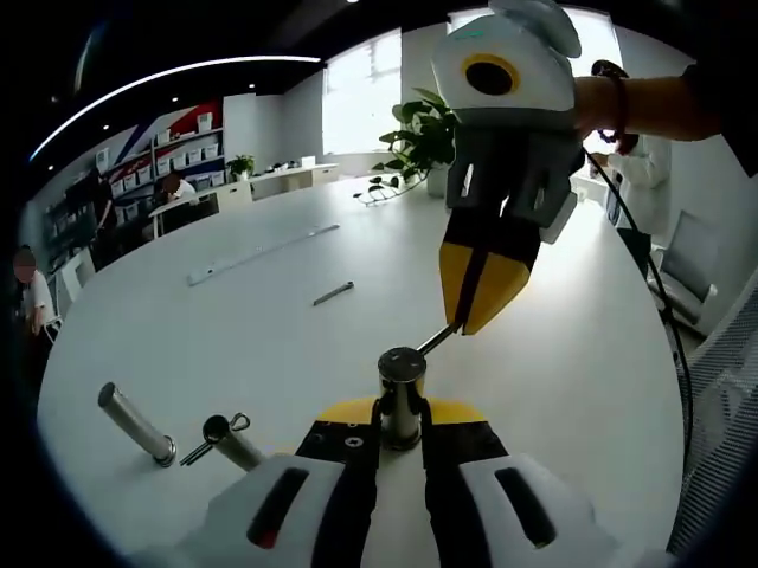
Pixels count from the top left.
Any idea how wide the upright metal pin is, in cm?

1.8

